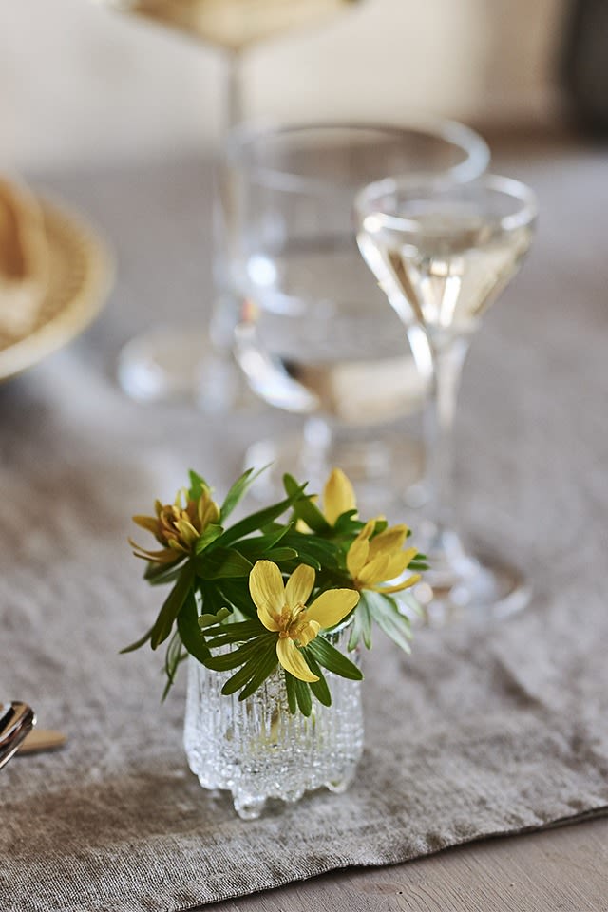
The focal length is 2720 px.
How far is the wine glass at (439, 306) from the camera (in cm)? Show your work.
Opposite edges: (442, 179), (442, 617)
Real size ≈ 13.7 cm
Size in pixels = 617 − 179 = 438 px
Distance = focal length × real size / size in pixels = 2720 × 13.7 / 438 = 85.1 cm
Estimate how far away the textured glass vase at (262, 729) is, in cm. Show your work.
Opposite edges: (182, 738), (363, 738)
Real size ≈ 5.0 cm
Size in pixels = 363 − 182 = 181 px
Distance = focal length × real size / size in pixels = 2720 × 5.0 / 181 = 75.1 cm
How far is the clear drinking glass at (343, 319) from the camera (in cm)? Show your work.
Opposite edges: (370, 123), (372, 509)
Real size ≈ 13.6 cm
Size in pixels = √((372 − 370)² + (509 − 123)²) = 386 px
Distance = focal length × real size / size in pixels = 2720 × 13.6 / 386 = 95.8 cm
